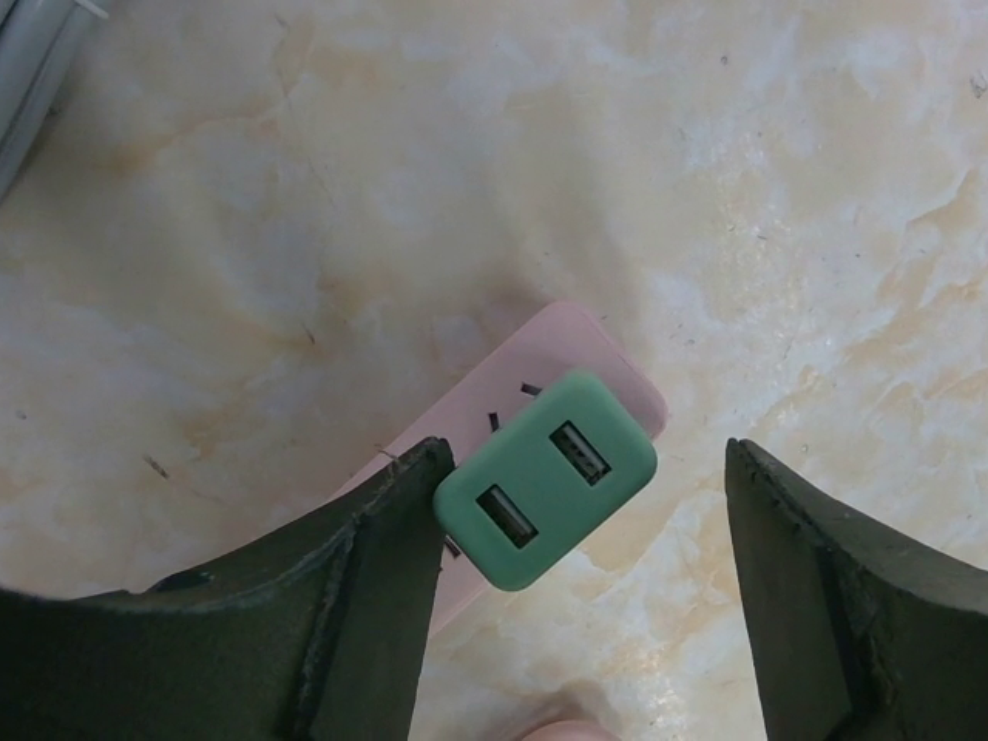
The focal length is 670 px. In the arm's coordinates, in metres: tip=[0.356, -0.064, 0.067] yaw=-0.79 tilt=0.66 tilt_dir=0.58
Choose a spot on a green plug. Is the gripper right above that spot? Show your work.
Green plug: pixel (565, 463)
Where the gripper would land: (588, 457)
Offset right in the image ≈ -0.007 m
Offset up in the image ≈ 0.006 m
Image right, in the arm's axes = (cos(yaw), sin(yaw)) = (cos(-0.79), sin(-0.79)) = (0.704, -0.710)
Image up, in the arm's axes = (-sin(yaw), cos(yaw)) = (0.710, 0.704)
Move = offset right · image right + offset up · image up = -0.007 · (0.704, -0.710) + 0.006 · (0.710, 0.704) = (-0.001, 0.009) m
Target = tip + move = (0.356, -0.064) + (-0.001, 0.009) = (0.355, -0.055) m
Distance to move = √((-0.001)² + 0.009²) = 0.009 m
Lined up (within 0.02 m)? 0.009 < 0.02, so yes
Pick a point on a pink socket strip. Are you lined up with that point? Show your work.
Pink socket strip: pixel (561, 343)
Where the gripper would land: (588, 457)
Offset right in the image ≈ -0.004 m
Offset up in the image ≈ 0.022 m
Image right, in the arm's axes = (cos(yaw), sin(yaw)) = (cos(-0.79), sin(-0.79)) = (0.704, -0.710)
Image up, in the arm's axes = (-sin(yaw), cos(yaw)) = (0.710, 0.704)
Move = offset right · image right + offset up · image up = -0.004 · (0.704, -0.710) + 0.022 · (0.710, 0.704) = (0.013, 0.018) m
Target = tip + move = (0.356, -0.064) + (0.013, 0.018) = (0.369, -0.046) m
Distance to move = √(0.013² + 0.018²) = 0.022 m
Lined up (within 0.02 m)? 0.022 ≥ 0.02, so no
